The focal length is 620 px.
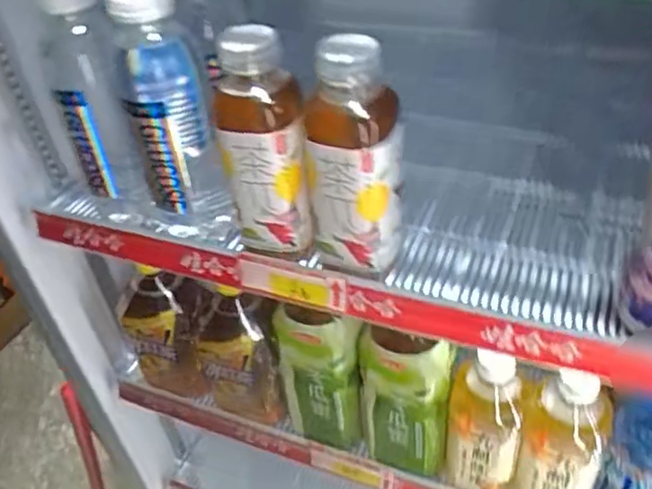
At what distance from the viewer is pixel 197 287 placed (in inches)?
26.30

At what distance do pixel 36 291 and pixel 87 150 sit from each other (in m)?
0.218

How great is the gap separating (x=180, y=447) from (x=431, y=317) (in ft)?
2.216

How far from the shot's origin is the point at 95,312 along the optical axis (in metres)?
0.735

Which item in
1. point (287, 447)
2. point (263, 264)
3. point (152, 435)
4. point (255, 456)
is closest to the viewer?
point (263, 264)

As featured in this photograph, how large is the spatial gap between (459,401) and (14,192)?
45.7 centimetres

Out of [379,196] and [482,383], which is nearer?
[379,196]

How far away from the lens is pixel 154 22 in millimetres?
438

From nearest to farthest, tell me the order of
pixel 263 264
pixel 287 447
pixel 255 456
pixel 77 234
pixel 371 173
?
pixel 371 173 → pixel 263 264 → pixel 77 234 → pixel 287 447 → pixel 255 456

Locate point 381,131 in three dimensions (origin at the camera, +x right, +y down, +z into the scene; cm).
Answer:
(3.9, -7.9, 43.9)

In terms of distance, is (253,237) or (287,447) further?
(287,447)

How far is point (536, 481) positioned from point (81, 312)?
1.682 feet

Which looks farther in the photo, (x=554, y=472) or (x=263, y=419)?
(x=263, y=419)

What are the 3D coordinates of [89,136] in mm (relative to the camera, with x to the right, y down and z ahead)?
(-191, -88, 504)

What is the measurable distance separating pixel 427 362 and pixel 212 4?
0.333 meters

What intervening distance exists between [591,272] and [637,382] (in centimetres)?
11.1

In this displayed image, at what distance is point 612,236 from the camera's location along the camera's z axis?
1.751 ft

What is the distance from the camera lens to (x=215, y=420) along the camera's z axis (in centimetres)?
72.1

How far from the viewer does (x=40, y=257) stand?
0.636 m

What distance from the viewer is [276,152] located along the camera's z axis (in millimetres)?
450

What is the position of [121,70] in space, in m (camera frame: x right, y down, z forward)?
(-0.151, -0.129, 0.463)

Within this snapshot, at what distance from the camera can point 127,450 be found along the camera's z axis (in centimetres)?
84.9

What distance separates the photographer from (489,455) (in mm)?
549
